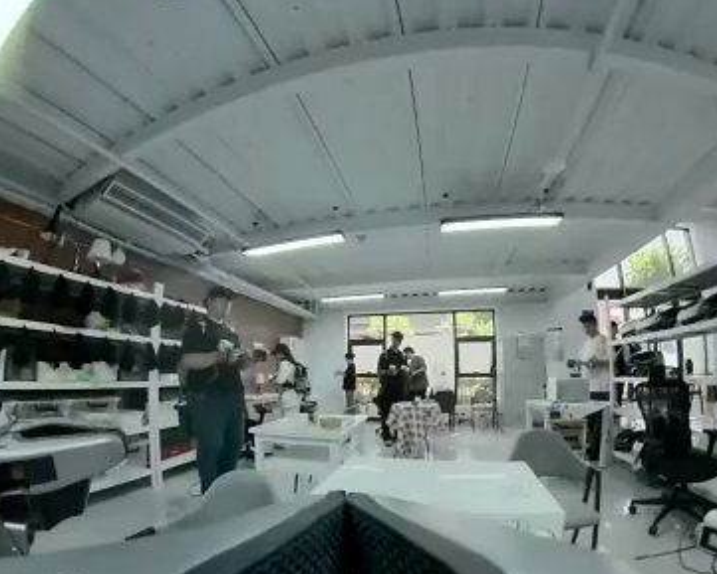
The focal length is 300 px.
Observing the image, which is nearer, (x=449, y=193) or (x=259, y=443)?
(x=259, y=443)

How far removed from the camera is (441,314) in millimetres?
4846

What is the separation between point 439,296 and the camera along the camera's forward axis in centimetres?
489.1

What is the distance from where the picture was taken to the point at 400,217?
3206 millimetres

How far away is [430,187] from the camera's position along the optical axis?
9.379 feet

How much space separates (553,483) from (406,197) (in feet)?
10.302

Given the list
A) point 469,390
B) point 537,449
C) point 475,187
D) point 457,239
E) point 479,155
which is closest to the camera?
point 537,449

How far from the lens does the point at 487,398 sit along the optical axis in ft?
14.335

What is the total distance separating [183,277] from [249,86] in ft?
9.244

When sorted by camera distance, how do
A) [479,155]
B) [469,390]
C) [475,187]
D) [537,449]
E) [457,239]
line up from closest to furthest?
[537,449] < [479,155] < [475,187] < [457,239] < [469,390]

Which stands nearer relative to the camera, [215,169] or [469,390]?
[215,169]

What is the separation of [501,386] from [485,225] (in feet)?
10.144

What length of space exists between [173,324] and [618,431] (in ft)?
16.958

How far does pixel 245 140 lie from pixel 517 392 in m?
5.048

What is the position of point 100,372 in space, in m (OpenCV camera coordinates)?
(-2.152, 0.609, 1.936)

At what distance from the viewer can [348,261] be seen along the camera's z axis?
4.499 metres

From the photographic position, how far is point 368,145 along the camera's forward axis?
7.705 ft

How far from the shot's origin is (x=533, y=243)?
3760mm

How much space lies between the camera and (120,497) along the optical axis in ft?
5.615

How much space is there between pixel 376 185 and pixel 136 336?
2618 millimetres

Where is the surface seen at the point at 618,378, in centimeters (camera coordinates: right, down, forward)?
(289.2, 86.7, 258.4)

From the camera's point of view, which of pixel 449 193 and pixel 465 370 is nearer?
pixel 449 193

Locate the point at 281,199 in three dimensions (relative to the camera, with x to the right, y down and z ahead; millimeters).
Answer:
(-781, -908, 3034)
